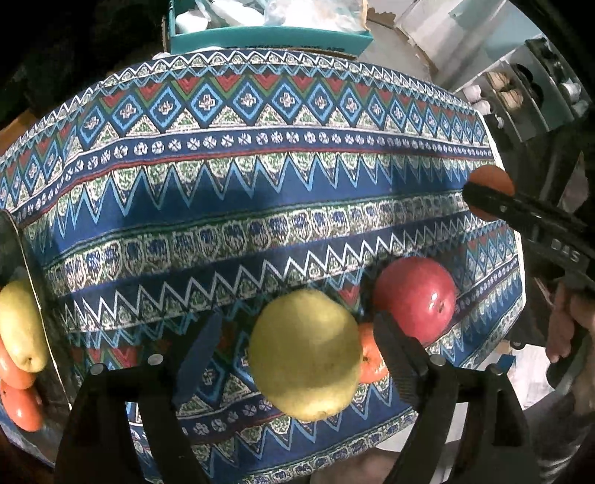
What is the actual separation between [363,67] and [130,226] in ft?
0.923

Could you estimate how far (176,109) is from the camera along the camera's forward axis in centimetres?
14.2

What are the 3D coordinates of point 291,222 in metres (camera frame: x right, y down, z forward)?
(-0.003, -0.022, 0.175)

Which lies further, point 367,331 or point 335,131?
point 335,131

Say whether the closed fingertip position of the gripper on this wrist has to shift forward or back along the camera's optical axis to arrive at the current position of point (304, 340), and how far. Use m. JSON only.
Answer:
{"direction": "back", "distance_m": 0.022}

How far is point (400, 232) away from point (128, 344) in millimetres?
250

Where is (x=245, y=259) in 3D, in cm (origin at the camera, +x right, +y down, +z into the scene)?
(-3.6, 0.6, 15.8)

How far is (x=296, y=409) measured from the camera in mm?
94

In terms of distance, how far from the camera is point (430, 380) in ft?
0.205

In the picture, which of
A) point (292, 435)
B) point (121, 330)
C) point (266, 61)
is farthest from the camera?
point (266, 61)

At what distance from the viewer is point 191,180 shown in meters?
0.147

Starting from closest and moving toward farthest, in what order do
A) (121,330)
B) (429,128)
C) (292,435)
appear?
(121,330)
(292,435)
(429,128)

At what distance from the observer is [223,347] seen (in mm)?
139

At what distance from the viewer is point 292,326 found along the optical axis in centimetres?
11.3

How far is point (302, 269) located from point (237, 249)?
0.051m

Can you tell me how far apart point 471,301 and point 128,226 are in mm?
365

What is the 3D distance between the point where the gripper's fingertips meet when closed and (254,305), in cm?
3.9

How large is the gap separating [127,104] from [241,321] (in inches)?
7.96

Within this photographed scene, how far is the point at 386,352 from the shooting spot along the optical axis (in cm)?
9.1

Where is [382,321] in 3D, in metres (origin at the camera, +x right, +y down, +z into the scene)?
(0.041, 0.034, 0.100)

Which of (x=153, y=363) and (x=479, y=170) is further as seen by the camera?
(x=479, y=170)

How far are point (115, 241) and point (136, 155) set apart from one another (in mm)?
65

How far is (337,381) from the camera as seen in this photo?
0.100 meters

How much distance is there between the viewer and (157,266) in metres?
0.128

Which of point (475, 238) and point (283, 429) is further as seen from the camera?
point (475, 238)

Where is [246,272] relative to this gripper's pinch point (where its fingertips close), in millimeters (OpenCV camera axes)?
(-34, -20, 27)

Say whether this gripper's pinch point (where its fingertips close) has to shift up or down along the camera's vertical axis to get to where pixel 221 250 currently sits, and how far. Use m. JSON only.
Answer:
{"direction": "up", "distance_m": 0.035}
